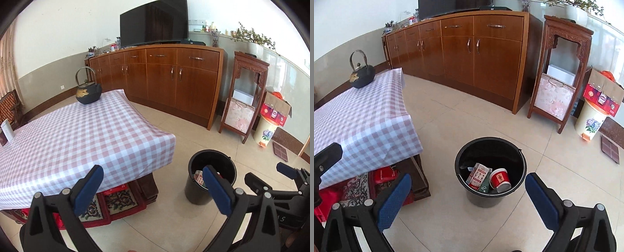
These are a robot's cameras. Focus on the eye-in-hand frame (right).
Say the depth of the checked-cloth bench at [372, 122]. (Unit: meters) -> 0.272
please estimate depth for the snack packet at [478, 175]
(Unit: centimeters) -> 51.4
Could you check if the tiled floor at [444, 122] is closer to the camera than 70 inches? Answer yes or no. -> Yes.
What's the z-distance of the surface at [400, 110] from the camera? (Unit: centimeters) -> 34.4
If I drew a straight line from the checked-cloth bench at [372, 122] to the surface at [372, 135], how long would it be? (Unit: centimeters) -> 3.3
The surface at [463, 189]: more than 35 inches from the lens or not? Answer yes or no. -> No.
